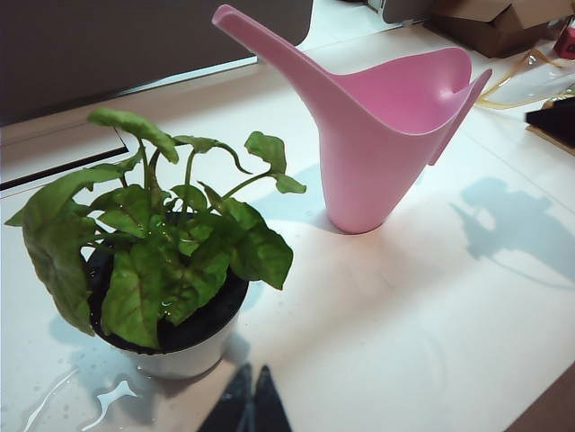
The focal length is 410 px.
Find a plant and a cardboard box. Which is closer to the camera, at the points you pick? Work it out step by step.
Plant: at (174, 256), depth ≈ 26.1 cm
Cardboard box: at (498, 27), depth ≈ 87.8 cm
Comparison: 26.1 < 87.8
Closer to the camera: plant
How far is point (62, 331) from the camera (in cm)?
42.9
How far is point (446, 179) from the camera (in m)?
0.65
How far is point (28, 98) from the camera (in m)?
0.61
